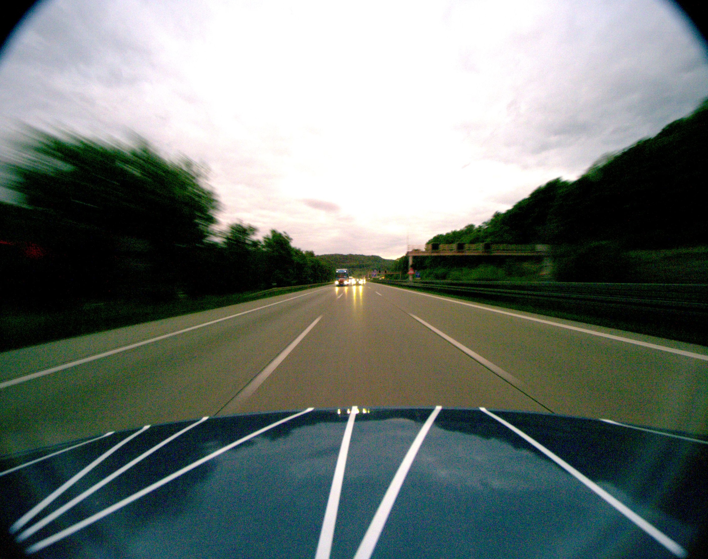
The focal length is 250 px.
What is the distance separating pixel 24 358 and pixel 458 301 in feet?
58.7

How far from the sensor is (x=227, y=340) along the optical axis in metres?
7.13

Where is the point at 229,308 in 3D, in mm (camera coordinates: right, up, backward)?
(-7966, -1663, -15786)

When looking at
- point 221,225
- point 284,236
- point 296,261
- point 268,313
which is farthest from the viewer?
point 296,261

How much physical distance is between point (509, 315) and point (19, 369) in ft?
46.5

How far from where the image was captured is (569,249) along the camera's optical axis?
1601 inches

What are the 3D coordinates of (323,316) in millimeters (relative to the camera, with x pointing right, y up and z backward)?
(-1451, -1544, -11249)

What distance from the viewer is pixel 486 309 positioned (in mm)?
12183

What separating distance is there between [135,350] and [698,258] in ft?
166

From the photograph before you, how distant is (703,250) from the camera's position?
2952 cm

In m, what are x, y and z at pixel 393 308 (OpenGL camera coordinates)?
(2.07, -1.42, -13.63)

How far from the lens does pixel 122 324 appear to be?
31.1 feet

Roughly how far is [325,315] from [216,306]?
839 cm

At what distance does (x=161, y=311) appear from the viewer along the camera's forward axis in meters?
11.9

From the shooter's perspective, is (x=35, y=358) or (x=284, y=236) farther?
(x=284, y=236)

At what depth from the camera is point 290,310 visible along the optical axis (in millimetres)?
13633

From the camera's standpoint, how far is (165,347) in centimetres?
655

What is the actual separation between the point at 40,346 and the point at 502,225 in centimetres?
8840

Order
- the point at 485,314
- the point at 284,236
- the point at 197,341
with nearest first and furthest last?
1. the point at 197,341
2. the point at 485,314
3. the point at 284,236

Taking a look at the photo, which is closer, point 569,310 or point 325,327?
point 569,310

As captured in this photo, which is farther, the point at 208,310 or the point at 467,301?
the point at 467,301

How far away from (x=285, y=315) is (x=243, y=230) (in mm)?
21468

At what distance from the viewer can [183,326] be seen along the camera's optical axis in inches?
383
